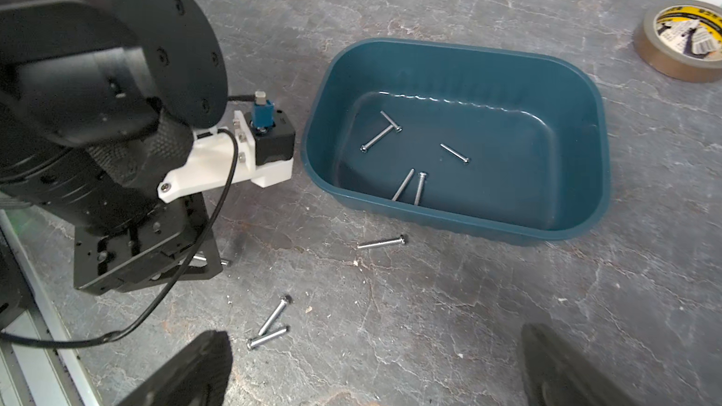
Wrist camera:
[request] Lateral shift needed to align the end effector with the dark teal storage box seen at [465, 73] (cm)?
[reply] right: 9.6 cm
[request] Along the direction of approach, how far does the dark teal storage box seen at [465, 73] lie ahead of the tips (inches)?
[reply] about 11.2 in
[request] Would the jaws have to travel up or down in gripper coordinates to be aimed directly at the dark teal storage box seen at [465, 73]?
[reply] up
